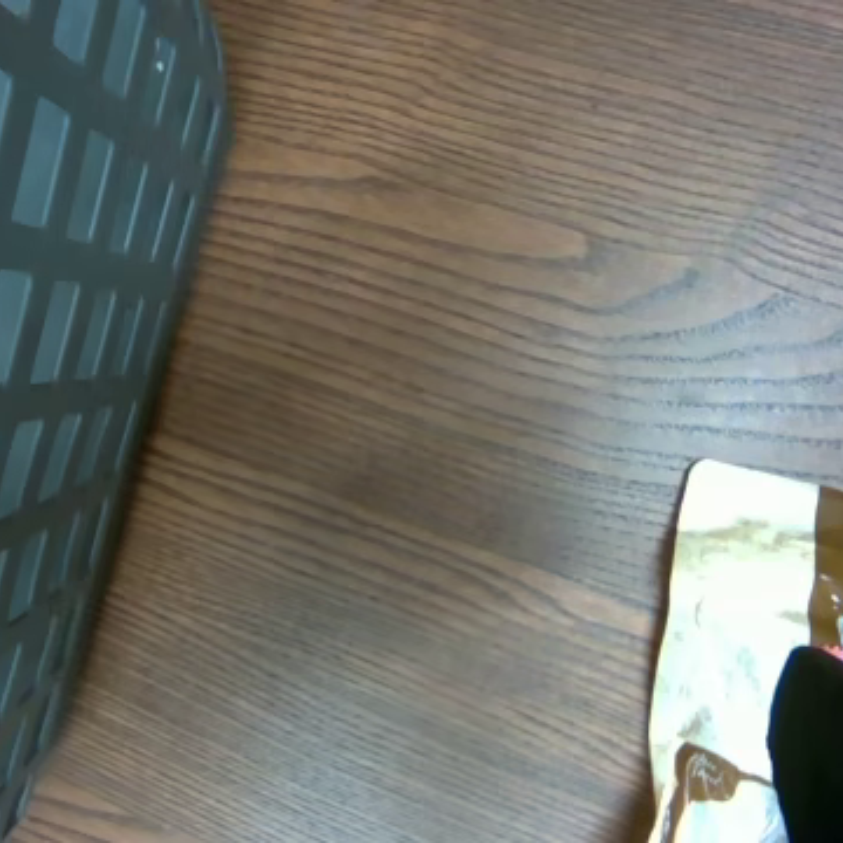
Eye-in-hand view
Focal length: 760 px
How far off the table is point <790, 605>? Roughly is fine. Its height is 2 cm.
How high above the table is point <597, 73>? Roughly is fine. Its height is 0 cm.
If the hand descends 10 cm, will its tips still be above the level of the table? yep
